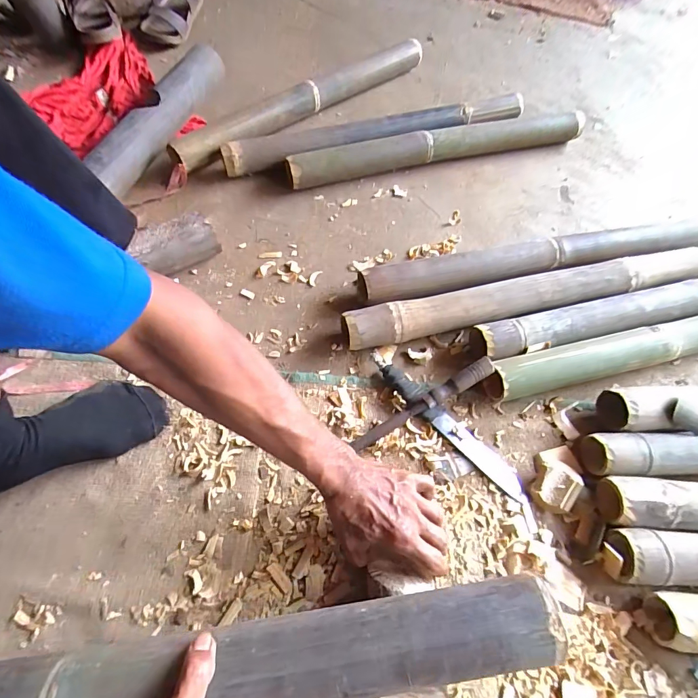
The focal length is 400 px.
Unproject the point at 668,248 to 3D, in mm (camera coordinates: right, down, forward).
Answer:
(535, -168, 667)

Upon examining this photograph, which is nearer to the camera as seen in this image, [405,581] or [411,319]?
[405,581]

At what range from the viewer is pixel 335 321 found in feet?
2.09

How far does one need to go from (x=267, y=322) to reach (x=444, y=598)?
438 millimetres

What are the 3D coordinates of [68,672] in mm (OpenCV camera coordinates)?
(-242, 279, 343)

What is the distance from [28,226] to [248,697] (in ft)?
1.26

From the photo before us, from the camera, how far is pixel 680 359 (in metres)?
0.62

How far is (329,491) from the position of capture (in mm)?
412

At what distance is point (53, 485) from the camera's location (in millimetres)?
494

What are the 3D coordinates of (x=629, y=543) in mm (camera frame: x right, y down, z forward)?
(322, 223, 459)

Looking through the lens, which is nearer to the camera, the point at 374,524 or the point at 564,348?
the point at 374,524

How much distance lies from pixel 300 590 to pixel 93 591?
22.9cm

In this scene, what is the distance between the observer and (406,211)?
742 mm

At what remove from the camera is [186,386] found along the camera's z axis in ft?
1.07

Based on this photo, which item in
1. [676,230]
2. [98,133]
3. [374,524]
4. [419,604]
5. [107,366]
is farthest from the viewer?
[98,133]

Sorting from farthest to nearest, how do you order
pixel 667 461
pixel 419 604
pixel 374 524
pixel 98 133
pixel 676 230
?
pixel 98 133 > pixel 676 230 > pixel 667 461 > pixel 374 524 > pixel 419 604

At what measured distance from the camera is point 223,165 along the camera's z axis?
75.8cm

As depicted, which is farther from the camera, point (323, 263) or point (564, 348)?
point (323, 263)

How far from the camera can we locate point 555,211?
2.455 feet

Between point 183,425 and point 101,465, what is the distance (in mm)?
108

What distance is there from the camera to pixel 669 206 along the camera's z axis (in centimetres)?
76.1

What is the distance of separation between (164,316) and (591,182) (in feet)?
2.76

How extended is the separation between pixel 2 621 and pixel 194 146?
2.415 feet
